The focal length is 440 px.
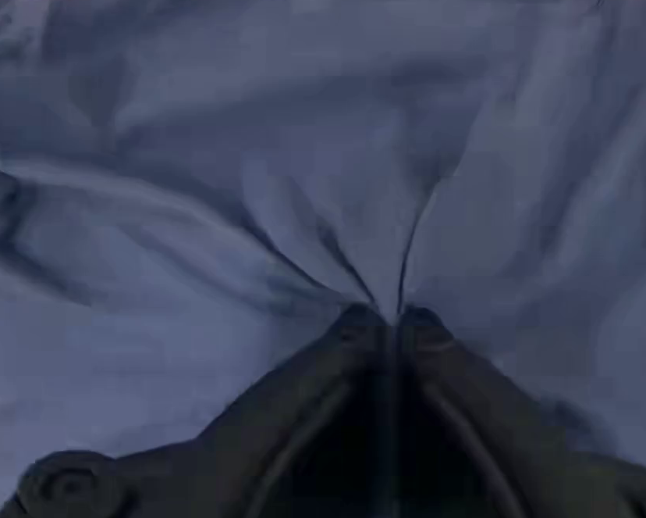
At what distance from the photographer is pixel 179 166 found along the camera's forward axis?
0.19m

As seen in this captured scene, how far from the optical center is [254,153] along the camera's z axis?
183 mm

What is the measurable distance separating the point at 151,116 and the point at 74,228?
6.3 centimetres

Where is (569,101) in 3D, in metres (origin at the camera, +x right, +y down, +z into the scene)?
(0.110, -0.066, 0.167)

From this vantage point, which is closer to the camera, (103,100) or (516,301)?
(516,301)

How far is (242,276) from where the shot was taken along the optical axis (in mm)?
172

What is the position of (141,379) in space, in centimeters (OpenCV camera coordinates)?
(-7.1, 5.1, 16.8)

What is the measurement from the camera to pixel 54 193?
0.621 feet

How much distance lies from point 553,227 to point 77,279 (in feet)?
0.65

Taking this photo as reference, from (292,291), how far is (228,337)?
30 millimetres

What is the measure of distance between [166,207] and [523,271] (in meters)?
0.14

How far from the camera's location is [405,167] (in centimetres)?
17.2

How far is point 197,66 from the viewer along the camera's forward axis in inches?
7.72

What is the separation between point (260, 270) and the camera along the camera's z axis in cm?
17.1

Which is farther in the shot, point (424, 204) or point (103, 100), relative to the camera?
point (103, 100)

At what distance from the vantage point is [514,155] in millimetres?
167

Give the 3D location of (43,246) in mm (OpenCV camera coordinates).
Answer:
(-130, 3, 186)

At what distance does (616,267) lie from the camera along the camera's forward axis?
5.91 inches

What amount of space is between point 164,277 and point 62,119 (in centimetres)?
10.2

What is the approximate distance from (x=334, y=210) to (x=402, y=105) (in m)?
0.06

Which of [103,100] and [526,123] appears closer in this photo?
[526,123]
